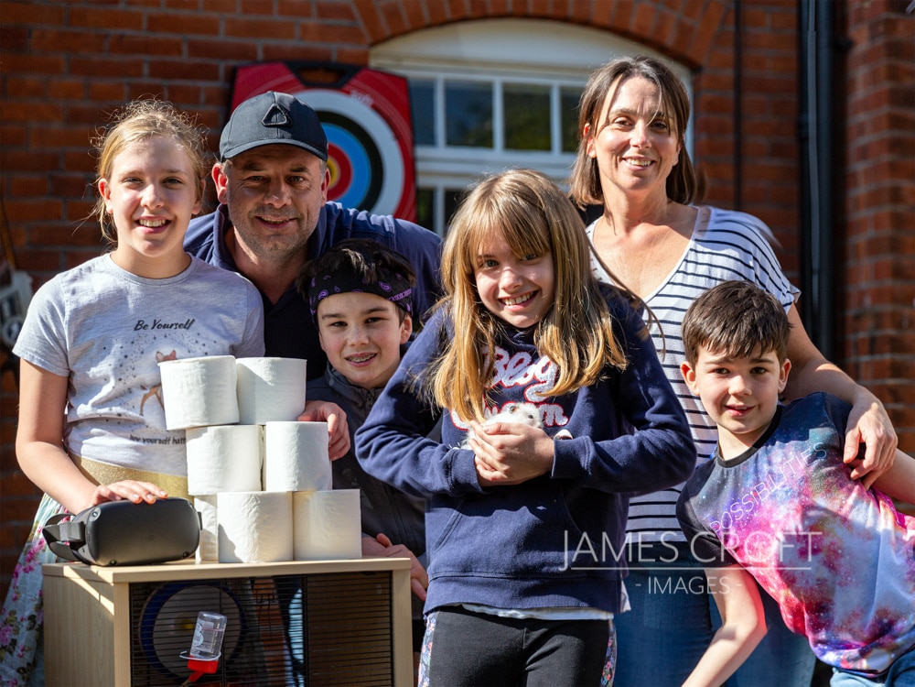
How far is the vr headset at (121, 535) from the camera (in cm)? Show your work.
Opposite edges: (43, 537), (200, 526)
Physical size ≈ 22.5 cm
Size in pixels = √((200 − 43)² + (537 − 526)²) = 157 px
Focal length ≈ 2530 px
Depth = focal length × physical size ÷ size in pixels = 2530 × 22.5 ÷ 157 = 362.6 cm
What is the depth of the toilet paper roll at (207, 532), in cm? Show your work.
Opposite edges: (205, 495), (207, 562)
Physical size ≈ 9.9 cm
Size in pixels = √((207 − 205)² + (562 − 495)²) = 67 px
Depth = focal length × physical size ÷ size in pixels = 2530 × 9.9 ÷ 67 = 373.8 cm
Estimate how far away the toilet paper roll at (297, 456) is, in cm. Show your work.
Opposite edges: (297, 421), (297, 491)
Physical size ≈ 10.3 cm
Size in pixels = 491 − 421 = 70 px
Depth = focal length × physical size ÷ size in pixels = 2530 × 10.3 ÷ 70 = 372.3 cm
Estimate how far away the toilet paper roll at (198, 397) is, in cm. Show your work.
Opposite edges: (162, 396), (236, 388)
Physical size ≈ 11.1 cm
Size in pixels = √((236 − 162)² + (396 − 388)²) = 74 px
Depth = focal length × physical size ÷ size in pixels = 2530 × 11.1 ÷ 74 = 379.5 cm
